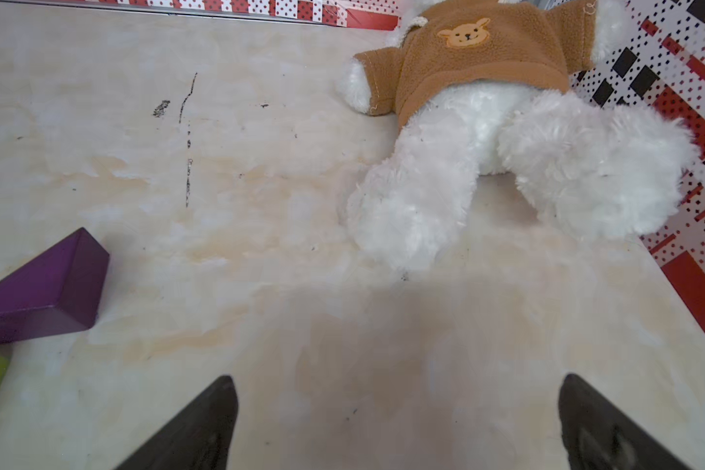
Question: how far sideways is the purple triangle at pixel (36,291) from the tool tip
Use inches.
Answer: left by 6.3 in

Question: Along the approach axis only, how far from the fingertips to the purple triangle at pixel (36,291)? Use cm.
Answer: 5.4 cm

